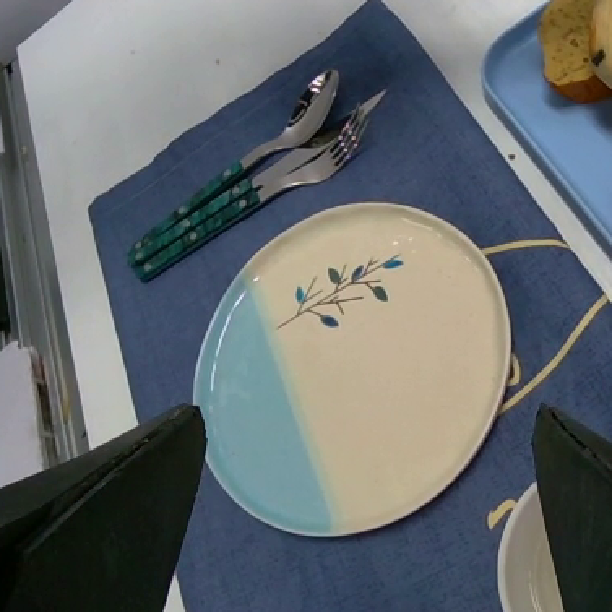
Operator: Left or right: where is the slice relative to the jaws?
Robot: Right
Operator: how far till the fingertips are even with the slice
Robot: 31.9 centimeters
